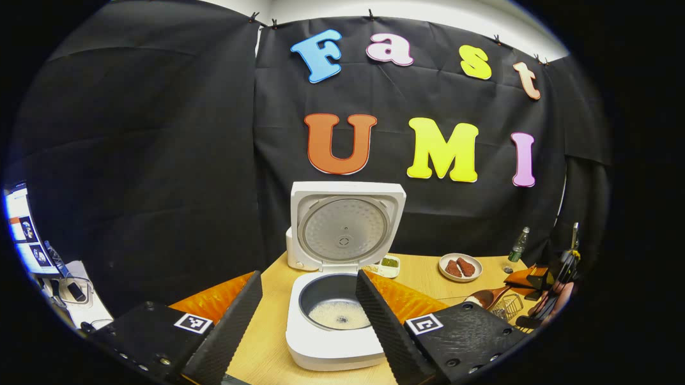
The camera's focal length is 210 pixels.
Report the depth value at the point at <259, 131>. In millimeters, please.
838 mm

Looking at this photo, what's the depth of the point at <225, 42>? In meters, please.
0.54 m

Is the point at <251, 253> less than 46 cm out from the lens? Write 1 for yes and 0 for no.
0

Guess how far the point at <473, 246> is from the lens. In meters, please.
0.82 m

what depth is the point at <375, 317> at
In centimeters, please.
10 cm

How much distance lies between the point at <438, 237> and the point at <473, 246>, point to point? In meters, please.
0.22 m

